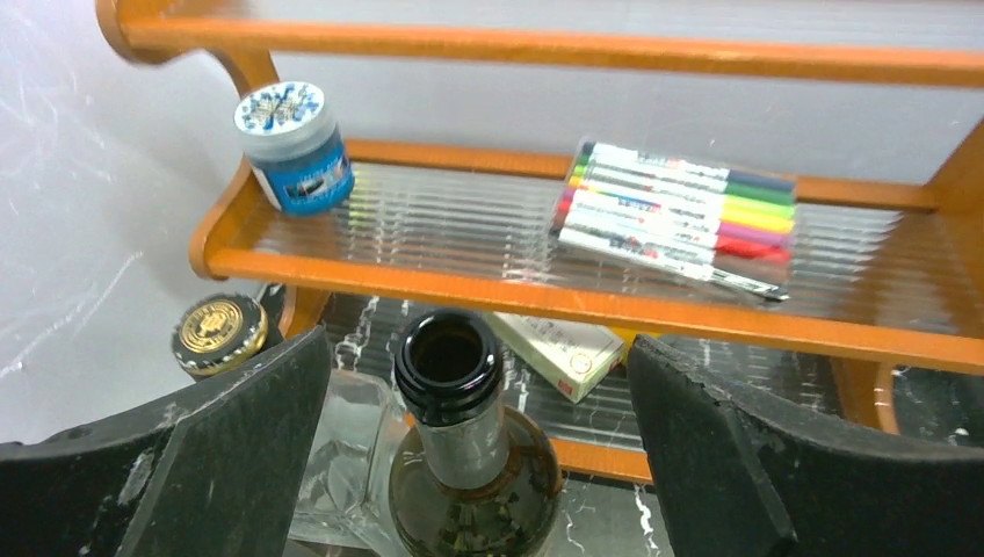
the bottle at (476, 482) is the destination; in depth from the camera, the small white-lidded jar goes closer
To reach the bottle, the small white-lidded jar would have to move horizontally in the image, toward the right.
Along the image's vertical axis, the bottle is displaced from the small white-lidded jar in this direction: down.
